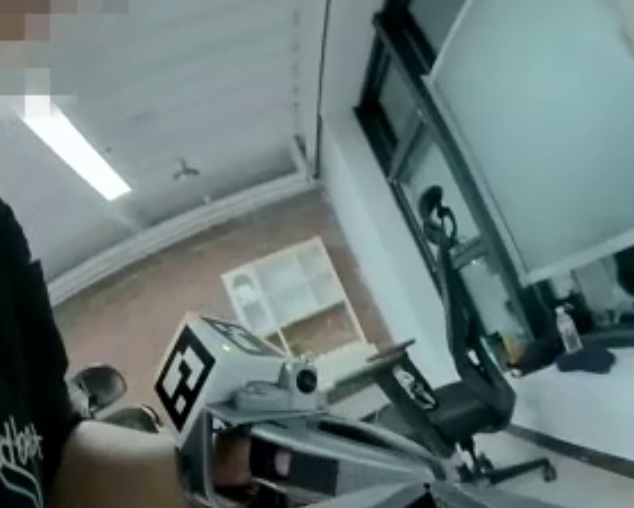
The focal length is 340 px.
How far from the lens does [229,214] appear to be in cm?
358.2

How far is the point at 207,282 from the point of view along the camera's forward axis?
3.44 m

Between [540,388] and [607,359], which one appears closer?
[607,359]

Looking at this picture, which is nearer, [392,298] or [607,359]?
[607,359]

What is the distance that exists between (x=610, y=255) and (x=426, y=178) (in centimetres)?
141.2

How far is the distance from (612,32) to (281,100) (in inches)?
101.17

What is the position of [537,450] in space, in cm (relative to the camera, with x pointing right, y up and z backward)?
(99.5, -92.6, -120.1)

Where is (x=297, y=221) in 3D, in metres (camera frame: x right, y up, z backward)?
(-0.198, 0.334, -3.635)

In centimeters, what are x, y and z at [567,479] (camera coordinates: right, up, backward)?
(93.2, -88.7, -90.4)

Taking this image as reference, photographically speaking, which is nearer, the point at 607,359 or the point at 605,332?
the point at 607,359

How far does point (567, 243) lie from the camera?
1206 millimetres

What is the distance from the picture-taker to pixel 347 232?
3.49 meters

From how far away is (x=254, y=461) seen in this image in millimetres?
180

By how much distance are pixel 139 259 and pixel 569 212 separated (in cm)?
367.5

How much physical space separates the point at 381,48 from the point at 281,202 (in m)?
1.85

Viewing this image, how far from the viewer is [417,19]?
6.083ft

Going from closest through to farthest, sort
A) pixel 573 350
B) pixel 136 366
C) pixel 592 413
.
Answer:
pixel 592 413 → pixel 573 350 → pixel 136 366

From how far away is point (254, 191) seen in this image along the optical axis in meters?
3.50

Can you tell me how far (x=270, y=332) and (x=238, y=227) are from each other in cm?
109.0

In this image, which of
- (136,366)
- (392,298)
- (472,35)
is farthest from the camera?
(136,366)

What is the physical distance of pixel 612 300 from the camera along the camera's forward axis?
112.5 cm

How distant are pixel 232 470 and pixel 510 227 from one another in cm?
173.8

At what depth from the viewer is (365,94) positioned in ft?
9.06
